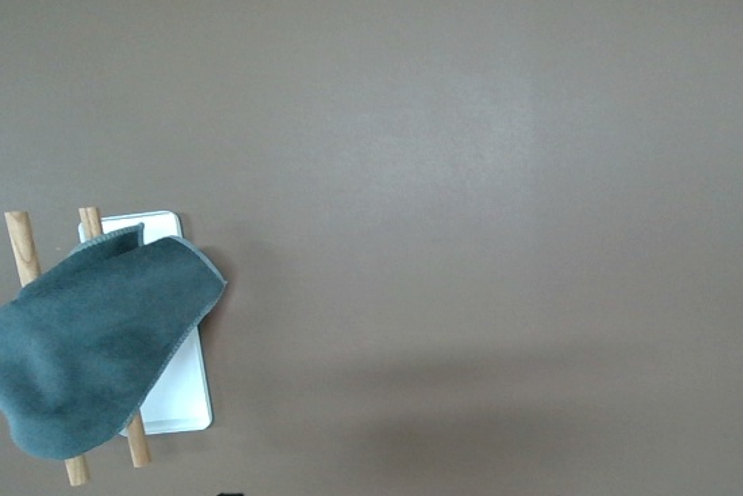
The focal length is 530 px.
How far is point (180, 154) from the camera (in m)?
0.54
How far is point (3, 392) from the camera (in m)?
0.43
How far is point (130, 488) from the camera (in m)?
0.59
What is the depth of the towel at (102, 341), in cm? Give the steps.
Real size ~ 13.0 cm
Opposite edges: (39, 278), (149, 388)
Apparent size = sqrt((149 - 39)**2 + (388 - 278)**2) = 156 px
Depth = focal length * real size / apparent size = 530 * 13.0 / 156 = 44.2 cm
